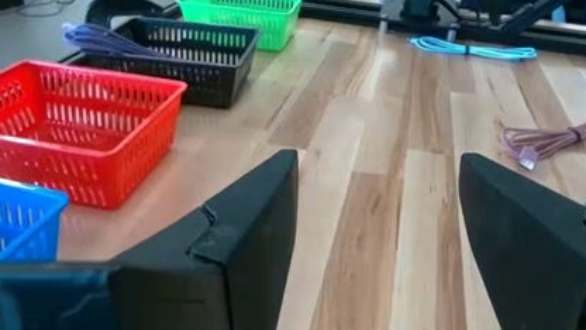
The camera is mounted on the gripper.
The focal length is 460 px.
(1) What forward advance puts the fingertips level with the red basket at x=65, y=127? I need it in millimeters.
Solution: 270
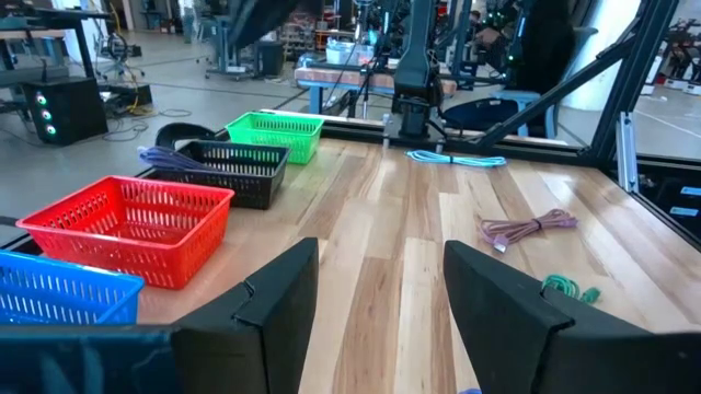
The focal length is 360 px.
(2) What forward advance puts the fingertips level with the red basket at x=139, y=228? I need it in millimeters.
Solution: 268
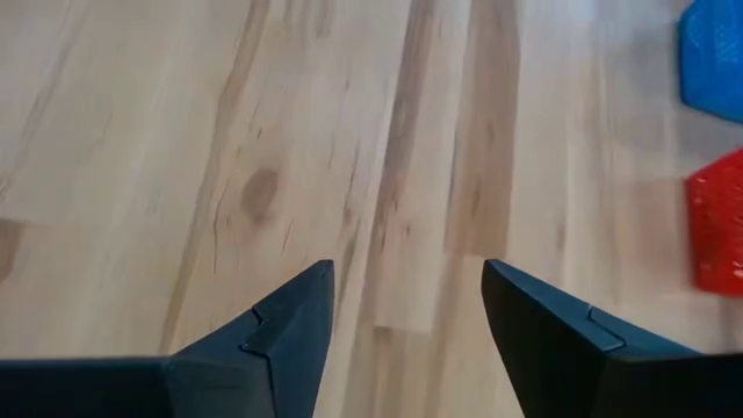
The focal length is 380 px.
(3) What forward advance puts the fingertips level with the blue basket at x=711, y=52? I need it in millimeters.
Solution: 217
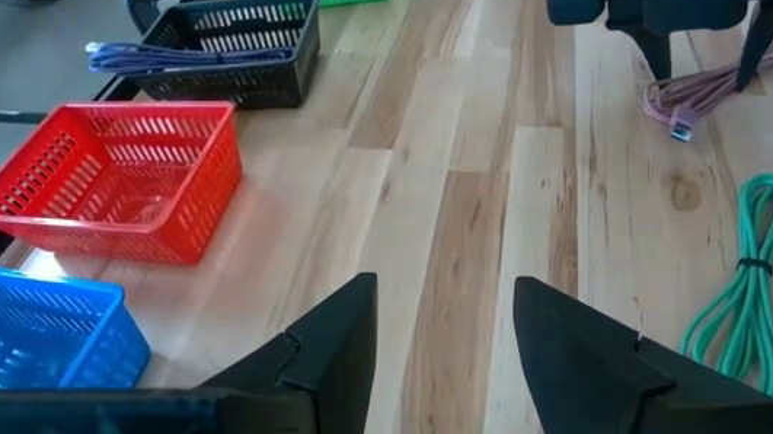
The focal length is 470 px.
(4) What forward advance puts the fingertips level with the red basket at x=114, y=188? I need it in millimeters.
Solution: 264
